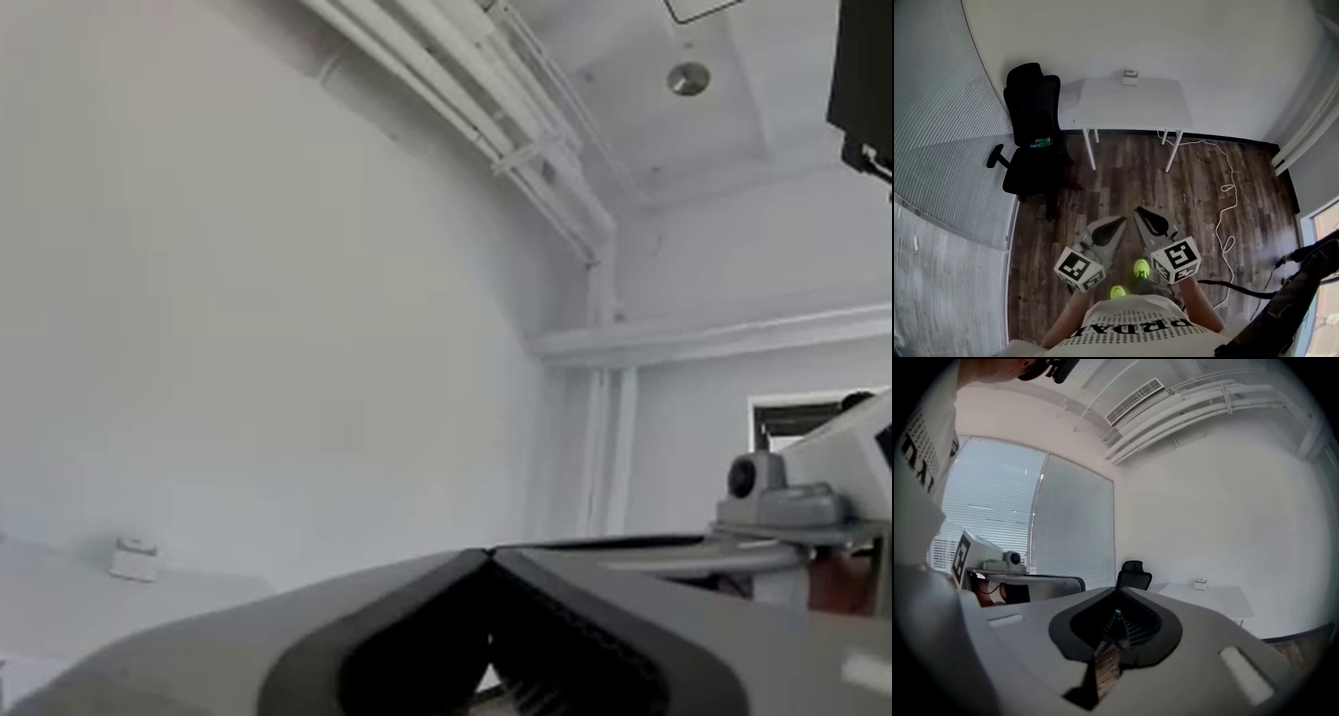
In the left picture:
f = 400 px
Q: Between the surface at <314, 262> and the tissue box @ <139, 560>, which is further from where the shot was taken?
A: The surface at <314, 262> is the more distant one.
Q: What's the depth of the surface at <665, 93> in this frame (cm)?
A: Roughly 195.2 cm from the viewpoint.
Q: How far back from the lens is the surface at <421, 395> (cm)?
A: It's 188.9 cm away.
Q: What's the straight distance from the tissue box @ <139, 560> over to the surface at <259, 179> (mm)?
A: About 1386 mm.
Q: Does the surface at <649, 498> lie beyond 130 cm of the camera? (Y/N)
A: Y
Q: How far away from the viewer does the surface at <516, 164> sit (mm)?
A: The camera is 1972 mm from the surface at <516, 164>.
